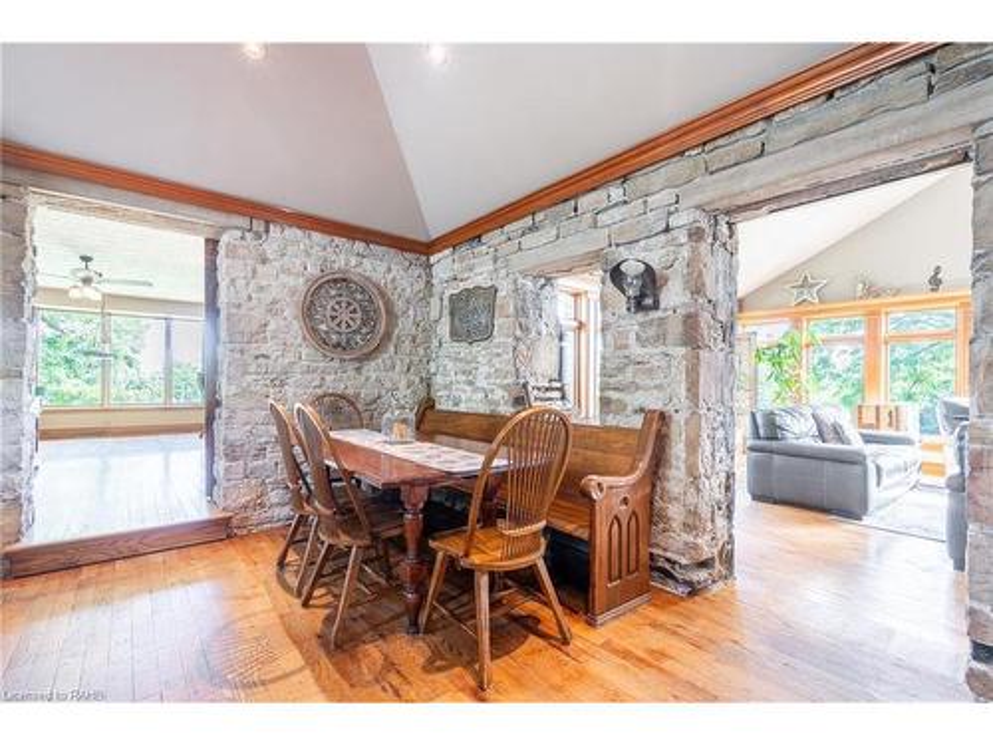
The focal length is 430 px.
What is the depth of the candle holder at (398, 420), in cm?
277.3
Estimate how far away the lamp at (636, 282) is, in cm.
237.7
